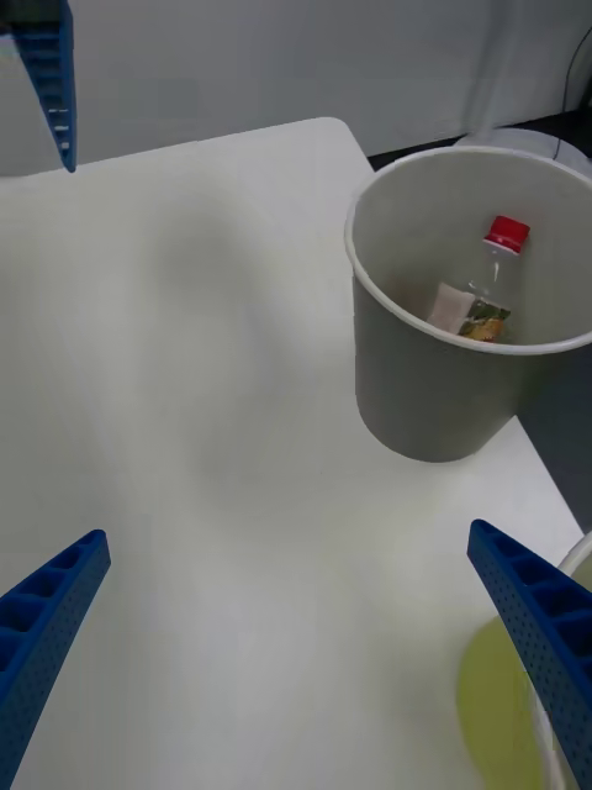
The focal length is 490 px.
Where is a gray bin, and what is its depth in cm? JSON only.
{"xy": [413, 388], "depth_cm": 38.0}
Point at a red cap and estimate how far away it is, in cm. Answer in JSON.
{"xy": [505, 231], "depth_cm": 41.2}
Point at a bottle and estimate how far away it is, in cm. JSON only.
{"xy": [493, 284], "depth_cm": 47.7}
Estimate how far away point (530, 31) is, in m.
1.753
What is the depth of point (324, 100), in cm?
173.4
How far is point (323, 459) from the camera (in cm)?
51.0
